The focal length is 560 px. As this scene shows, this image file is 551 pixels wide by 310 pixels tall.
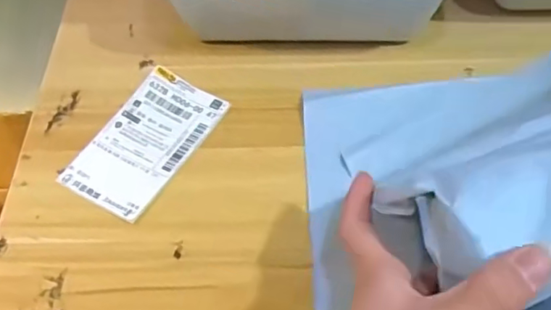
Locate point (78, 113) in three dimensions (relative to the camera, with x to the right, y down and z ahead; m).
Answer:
(-0.167, -0.035, 0.478)

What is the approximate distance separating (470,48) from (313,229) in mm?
230

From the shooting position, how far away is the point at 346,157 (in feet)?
1.43

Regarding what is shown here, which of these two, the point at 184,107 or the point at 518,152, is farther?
the point at 184,107

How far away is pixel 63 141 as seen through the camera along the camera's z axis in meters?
0.46

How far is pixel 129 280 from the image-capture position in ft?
1.27

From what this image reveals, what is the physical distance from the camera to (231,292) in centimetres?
38.2

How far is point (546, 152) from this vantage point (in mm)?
264

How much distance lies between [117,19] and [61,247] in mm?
237

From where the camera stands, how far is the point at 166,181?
43.2cm

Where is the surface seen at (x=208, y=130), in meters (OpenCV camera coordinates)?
(-0.055, -0.020, 0.458)

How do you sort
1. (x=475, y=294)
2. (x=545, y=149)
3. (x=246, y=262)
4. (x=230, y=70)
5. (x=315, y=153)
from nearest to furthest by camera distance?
(x=475, y=294), (x=545, y=149), (x=246, y=262), (x=315, y=153), (x=230, y=70)

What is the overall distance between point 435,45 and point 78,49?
32.2cm

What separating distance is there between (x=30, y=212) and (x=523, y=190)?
33.8 centimetres

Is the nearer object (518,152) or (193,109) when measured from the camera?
(518,152)

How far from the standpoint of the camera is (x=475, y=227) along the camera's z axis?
0.26m

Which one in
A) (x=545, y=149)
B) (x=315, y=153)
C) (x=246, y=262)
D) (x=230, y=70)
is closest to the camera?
(x=545, y=149)

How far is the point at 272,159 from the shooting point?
44.3cm

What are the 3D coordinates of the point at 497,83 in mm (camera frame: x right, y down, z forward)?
(170, -54, 432)

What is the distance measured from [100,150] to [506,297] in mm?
325

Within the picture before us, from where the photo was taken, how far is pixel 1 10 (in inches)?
64.78

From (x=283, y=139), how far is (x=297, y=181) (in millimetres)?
42

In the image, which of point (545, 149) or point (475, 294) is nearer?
point (475, 294)
